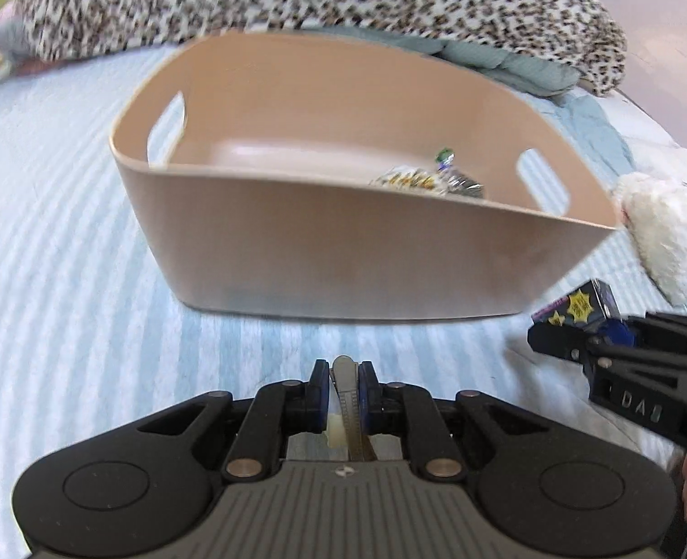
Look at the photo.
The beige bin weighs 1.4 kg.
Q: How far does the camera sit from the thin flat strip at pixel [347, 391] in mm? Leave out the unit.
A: 128
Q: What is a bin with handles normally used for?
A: Storing and carrying things
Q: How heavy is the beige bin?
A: 1.4 kg
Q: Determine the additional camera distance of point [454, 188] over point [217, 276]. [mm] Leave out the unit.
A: 122
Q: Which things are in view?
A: Bin, wrapped items, thin strip, dark packet, grippers, striped cloth, leopard-print fabric
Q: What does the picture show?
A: A gripper holds a thin metallic strip in front of a beige bin on a blue and white striped cloth, while another gripper at the right holds a small dark packet.
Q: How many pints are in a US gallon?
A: There are 8 pints in a US gallon.
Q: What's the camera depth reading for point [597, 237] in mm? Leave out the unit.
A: 154
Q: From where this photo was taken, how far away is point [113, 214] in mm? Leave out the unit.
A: 220
